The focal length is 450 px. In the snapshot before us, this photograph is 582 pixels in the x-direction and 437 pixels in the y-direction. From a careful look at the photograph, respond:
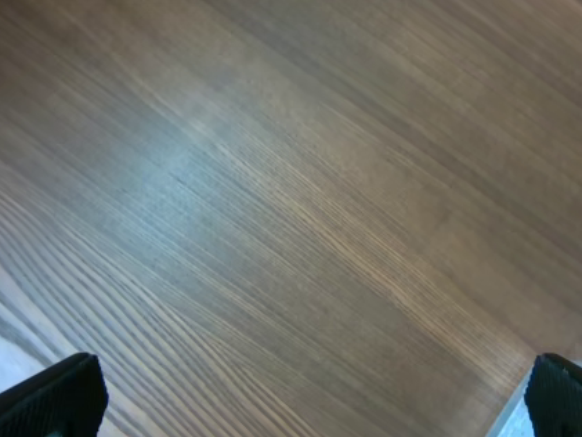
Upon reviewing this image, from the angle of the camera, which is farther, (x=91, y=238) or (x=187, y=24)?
(x=187, y=24)

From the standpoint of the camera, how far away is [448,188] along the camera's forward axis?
0.41 meters

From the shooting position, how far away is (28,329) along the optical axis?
1.185ft

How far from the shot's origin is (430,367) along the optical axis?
1.231ft

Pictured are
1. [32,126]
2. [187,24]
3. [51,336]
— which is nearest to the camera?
[51,336]

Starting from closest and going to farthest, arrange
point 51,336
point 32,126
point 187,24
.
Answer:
point 51,336, point 32,126, point 187,24

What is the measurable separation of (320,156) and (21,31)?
0.929 feet

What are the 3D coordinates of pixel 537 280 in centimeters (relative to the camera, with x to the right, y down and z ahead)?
(22.6, 5.6, 39.6)

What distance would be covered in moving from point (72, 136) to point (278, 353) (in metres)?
0.25

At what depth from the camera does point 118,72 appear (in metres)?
0.40

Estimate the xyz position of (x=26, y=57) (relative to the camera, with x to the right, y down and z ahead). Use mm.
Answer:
(-228, -139, 401)

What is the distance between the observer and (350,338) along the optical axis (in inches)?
14.78

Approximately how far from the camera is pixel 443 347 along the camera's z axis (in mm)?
379

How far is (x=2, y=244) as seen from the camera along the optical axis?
14.62 inches

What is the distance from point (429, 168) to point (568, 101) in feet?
0.56

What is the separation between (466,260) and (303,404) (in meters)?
0.19

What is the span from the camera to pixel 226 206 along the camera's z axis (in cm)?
38.9

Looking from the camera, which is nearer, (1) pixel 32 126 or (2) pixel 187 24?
(1) pixel 32 126

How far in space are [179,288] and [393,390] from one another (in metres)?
0.20

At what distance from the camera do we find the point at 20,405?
0.07 meters

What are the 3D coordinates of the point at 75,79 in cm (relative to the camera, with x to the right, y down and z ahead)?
(-18.6, -12.1, 40.0)

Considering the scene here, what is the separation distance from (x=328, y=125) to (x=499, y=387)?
0.906 ft
